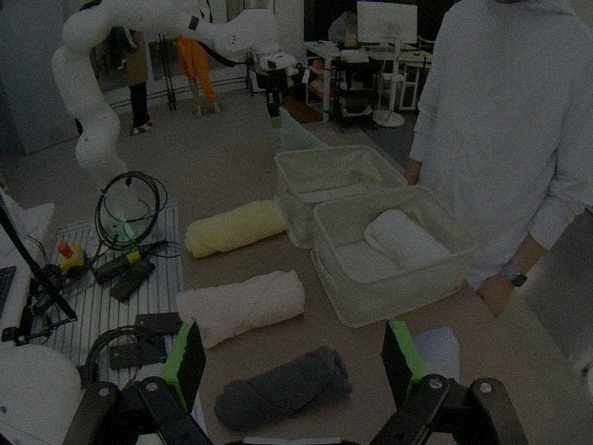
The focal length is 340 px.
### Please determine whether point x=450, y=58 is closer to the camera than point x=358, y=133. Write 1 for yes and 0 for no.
1

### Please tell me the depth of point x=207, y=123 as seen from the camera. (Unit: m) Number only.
3.4

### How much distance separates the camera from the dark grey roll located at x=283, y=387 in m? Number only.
0.5

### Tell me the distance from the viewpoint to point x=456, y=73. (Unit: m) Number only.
0.6

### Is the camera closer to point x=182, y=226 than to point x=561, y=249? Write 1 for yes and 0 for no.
1

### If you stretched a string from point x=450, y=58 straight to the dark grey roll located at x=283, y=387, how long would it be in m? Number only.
0.7

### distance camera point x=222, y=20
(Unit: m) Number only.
3.6

